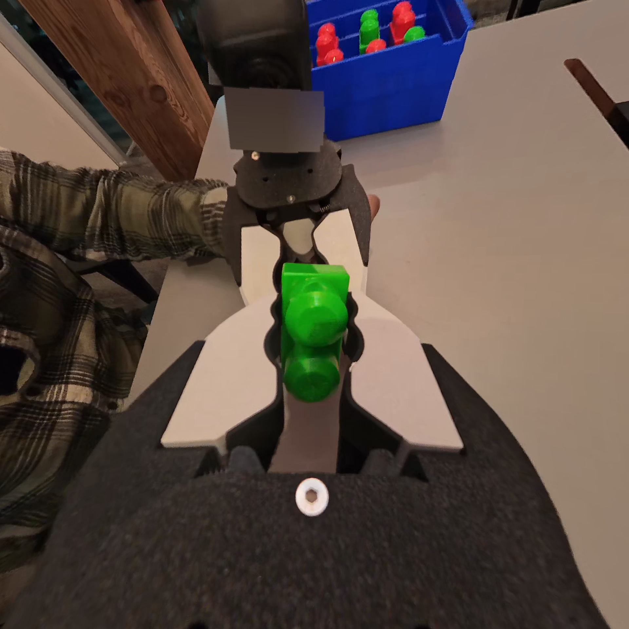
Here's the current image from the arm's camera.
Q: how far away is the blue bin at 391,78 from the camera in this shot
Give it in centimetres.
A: The camera is 33.4 centimetres from the blue bin at 391,78.
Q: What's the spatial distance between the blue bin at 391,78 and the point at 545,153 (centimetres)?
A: approx 21.2 centimetres
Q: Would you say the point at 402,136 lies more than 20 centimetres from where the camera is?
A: yes
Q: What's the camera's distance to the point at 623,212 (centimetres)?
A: Its depth is about 27.1 centimetres.
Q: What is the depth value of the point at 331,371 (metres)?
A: Estimated at 0.118 metres.
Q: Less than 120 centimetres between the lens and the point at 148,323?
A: yes
